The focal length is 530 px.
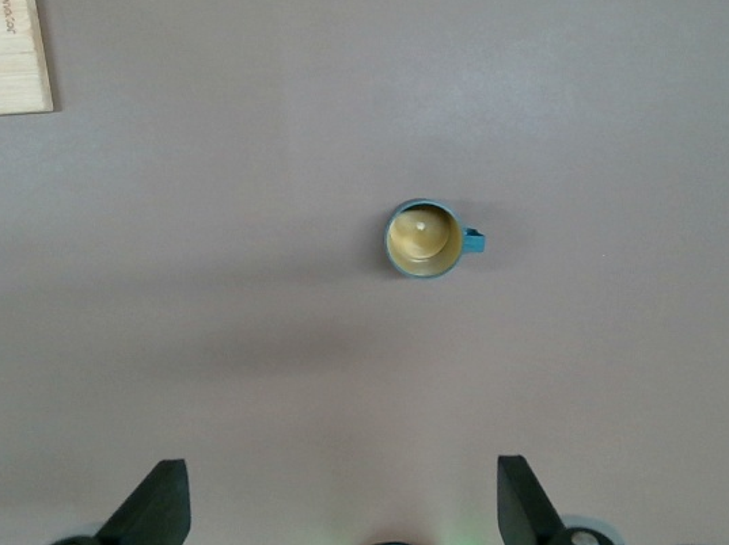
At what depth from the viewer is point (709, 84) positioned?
1.895 ft

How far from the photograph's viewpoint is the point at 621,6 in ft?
1.863

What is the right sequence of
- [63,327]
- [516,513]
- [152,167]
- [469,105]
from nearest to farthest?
[516,513]
[469,105]
[152,167]
[63,327]

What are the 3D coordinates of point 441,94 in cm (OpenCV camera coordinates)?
(8.9, -20.4, 60.0)

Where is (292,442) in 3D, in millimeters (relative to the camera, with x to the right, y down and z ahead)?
(-96, 228, 702)

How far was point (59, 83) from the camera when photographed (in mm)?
626

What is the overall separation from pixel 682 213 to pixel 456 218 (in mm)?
276

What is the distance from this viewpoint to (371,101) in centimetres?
60.7

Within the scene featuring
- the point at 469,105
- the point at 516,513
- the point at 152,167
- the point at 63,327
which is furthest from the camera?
the point at 63,327

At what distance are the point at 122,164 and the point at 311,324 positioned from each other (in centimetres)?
30.0

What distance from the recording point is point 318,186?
2.070 feet

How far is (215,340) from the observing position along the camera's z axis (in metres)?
0.679

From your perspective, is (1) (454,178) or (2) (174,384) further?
(2) (174,384)

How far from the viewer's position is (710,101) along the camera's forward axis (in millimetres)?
581

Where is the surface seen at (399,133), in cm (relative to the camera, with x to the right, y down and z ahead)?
(4.1, -16.2, 61.2)

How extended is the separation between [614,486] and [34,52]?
0.894 m

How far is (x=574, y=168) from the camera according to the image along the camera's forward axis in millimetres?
606

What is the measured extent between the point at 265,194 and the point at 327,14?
21.7cm

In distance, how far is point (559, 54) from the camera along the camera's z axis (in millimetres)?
582

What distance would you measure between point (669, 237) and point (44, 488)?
2.933 ft

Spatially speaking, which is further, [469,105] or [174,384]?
[174,384]

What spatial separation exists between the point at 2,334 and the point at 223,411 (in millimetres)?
307

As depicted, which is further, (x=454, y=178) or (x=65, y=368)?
(x=65, y=368)
